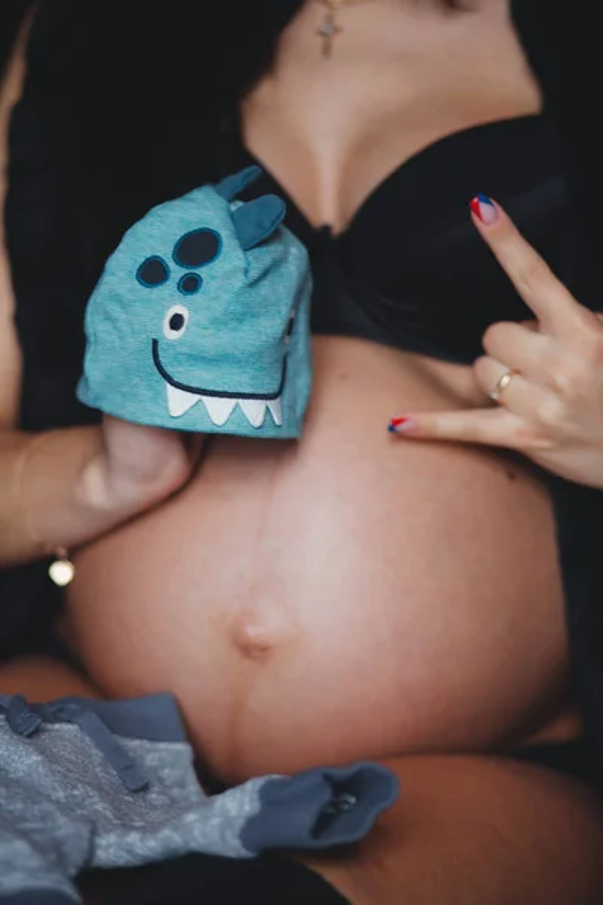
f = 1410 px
Measured across, the blue baby hat comes to 16.5 cm.
The camera sees the blue baby hat at a depth of 84.7 cm.
